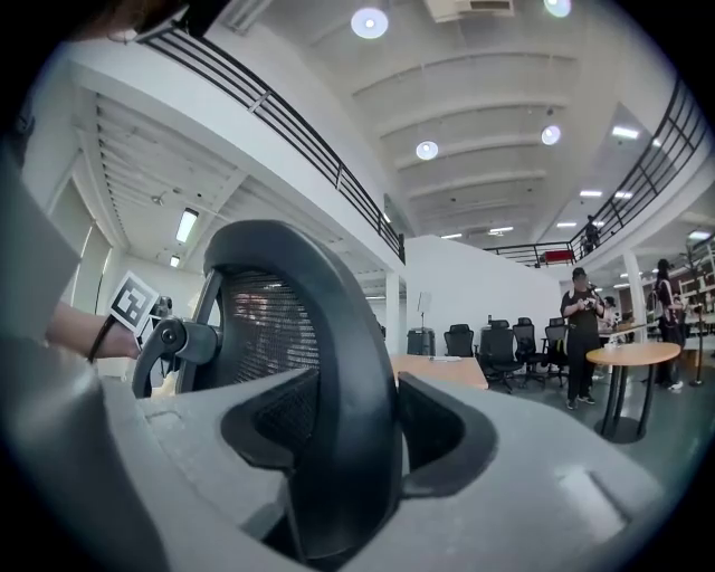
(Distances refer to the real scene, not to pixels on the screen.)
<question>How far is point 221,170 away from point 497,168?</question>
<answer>24.0 feet.</answer>
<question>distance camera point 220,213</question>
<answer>5.8 feet.</answer>
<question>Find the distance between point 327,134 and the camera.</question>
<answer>7.3 feet.</answer>
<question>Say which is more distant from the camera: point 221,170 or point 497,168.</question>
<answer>Point 497,168.</answer>
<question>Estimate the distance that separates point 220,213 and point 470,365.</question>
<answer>11.0 feet.</answer>
